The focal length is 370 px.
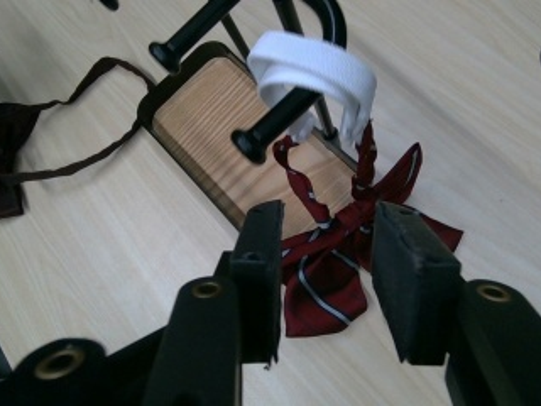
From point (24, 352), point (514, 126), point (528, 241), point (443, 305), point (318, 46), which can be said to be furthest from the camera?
point (24, 352)

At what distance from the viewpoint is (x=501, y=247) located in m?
0.257

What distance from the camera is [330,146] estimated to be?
11.30 inches

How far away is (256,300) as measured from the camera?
7.2cm

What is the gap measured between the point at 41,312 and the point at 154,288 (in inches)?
4.28

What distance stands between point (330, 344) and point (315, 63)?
8.77 inches

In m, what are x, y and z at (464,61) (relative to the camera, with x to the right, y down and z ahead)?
(0.162, -0.118, 0.296)

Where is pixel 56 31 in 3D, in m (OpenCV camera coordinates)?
(-0.231, -0.186, 0.410)

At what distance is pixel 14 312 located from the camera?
13.35 inches

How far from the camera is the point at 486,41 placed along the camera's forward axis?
29.6 centimetres

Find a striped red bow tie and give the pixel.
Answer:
[332, 261]

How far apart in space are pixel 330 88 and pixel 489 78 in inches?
9.90

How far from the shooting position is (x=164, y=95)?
13.29 inches

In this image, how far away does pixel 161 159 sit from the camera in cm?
34.1

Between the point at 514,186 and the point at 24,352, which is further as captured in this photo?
the point at 24,352

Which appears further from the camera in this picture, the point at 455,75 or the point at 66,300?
the point at 66,300

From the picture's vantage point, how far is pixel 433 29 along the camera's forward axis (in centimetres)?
30.9

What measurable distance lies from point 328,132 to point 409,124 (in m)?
0.077
